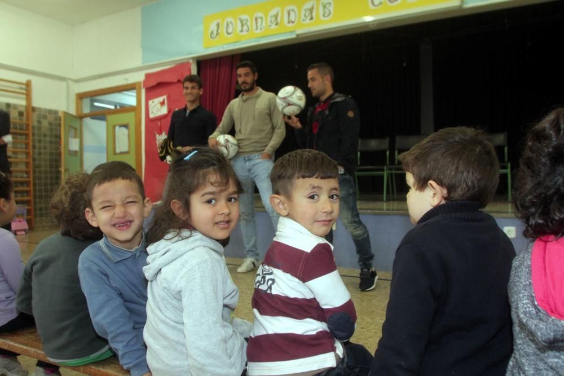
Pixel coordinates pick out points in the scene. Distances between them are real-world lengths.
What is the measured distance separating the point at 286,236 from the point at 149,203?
56 centimetres

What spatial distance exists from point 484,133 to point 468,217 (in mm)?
256

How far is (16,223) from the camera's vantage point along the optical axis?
552cm

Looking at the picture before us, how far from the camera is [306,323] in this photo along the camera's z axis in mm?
988

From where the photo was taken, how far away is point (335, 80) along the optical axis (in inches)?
279

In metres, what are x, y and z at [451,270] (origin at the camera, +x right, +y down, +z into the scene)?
(0.34, 0.16, 0.85)

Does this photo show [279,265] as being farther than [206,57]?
No

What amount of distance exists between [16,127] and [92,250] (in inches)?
229

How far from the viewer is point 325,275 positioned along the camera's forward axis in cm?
98

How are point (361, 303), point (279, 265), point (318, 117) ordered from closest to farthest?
point (279, 265) → point (361, 303) → point (318, 117)

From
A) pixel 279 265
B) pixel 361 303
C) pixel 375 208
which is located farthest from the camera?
pixel 375 208

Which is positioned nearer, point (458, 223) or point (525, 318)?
point (525, 318)

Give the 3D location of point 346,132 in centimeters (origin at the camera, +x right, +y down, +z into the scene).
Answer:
(41, -35, 267)

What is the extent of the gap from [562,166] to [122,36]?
6047mm

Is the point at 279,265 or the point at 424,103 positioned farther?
the point at 424,103

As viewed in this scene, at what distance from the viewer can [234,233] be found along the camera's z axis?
392 centimetres

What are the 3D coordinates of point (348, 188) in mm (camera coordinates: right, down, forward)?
(417, 4, 2660)

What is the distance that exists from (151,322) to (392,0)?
12.0 feet

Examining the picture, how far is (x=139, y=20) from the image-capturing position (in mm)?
5559

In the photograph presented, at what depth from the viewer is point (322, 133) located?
279 cm

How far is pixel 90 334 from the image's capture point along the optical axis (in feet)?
4.27

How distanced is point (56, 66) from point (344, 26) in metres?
4.51

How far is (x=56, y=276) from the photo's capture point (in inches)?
51.0
